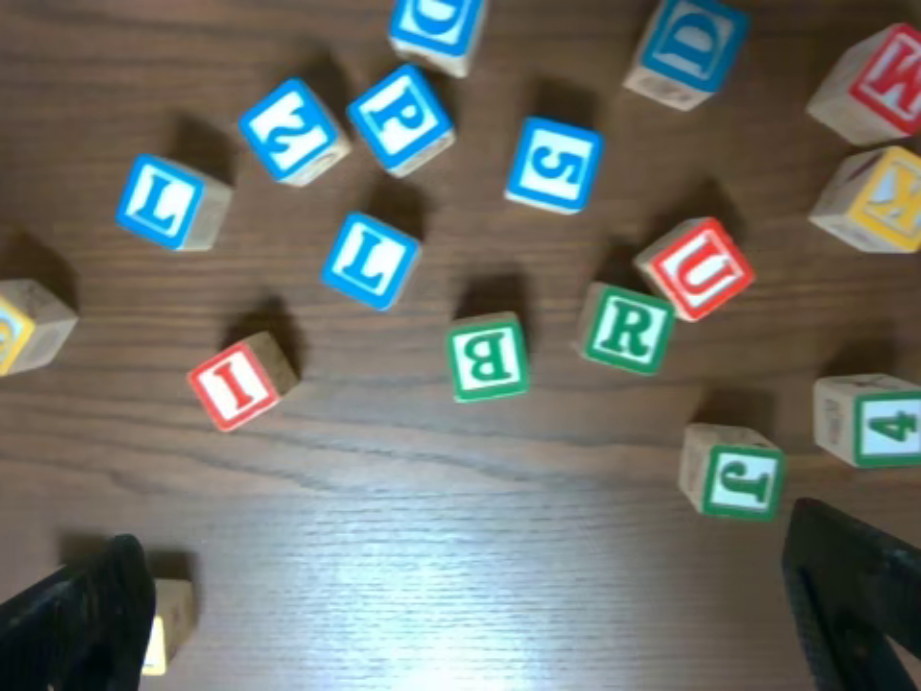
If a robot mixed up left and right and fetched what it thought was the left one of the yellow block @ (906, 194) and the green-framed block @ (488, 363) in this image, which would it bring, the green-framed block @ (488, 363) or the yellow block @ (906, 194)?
The yellow block
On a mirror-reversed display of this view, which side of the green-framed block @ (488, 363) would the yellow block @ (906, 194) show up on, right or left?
Left
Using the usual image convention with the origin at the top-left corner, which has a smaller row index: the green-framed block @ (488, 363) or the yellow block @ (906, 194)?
The yellow block
